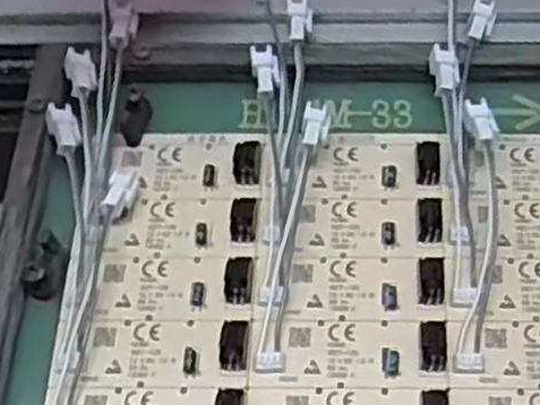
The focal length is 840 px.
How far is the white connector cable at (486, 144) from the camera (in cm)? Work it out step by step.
Opposite edges: (483, 97), (474, 372)
Actual size ≈ 9.4 cm
Apparent size = √((483 - 474)² + (372 - 97)²) = 275 px
Depth = focal length × actual size / apparent size = 840 × 9.4 / 275 = 28.7 cm
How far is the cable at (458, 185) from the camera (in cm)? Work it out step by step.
Opposite edges: (443, 45), (464, 306)
Actual size ≈ 9.2 cm
Apparent size = √((464 - 443)² + (306 - 45)²) = 262 px
Depth = focal length × actual size / apparent size = 840 × 9.2 / 262 = 29.5 cm
